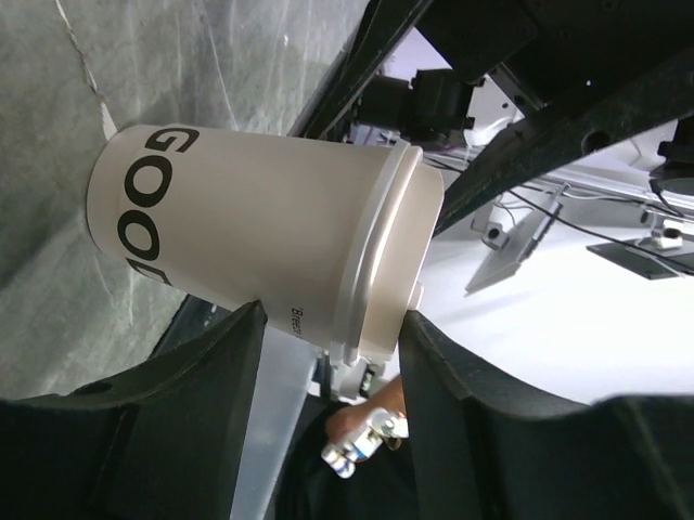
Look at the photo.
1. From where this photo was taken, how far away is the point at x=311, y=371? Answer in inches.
I'd say 32.0 in.
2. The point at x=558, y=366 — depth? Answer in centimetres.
139.5 cm or so.
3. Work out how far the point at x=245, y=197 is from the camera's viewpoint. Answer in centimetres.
Around 14.0 cm.
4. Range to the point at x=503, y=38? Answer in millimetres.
That's 170 mm.
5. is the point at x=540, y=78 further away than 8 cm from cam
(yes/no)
Yes
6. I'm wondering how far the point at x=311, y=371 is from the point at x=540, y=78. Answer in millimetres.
approx 708 mm
